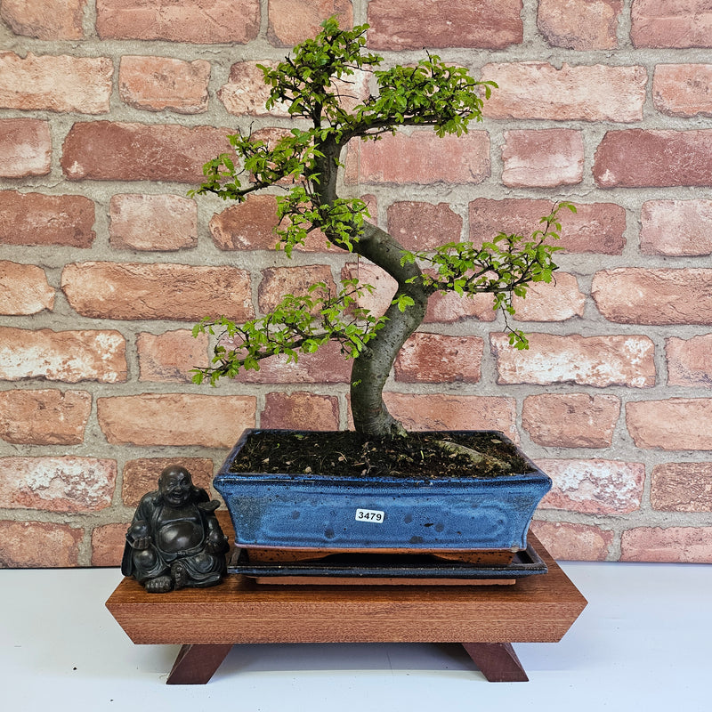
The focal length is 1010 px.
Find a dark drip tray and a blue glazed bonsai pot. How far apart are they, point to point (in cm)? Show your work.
Dark drip tray: pixel (388, 566), depth ≈ 83.0 cm
Blue glazed bonsai pot: pixel (382, 509), depth ≈ 81.9 cm
Gap across the image ≈ 4.9 cm
Depth gap = 83.0 - 81.9 = 1.1 cm
Distance = sqrt(gap across the image^2 + depth gap^2) = sqrt(4.9^2 + 1.1^2) = 5.0 cm
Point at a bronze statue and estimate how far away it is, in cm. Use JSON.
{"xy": [175, 537], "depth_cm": 83.9}
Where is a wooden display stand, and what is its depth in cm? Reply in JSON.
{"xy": [351, 617], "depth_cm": 81.1}
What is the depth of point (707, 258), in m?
1.025
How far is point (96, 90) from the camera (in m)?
0.998
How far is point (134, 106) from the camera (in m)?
1.002
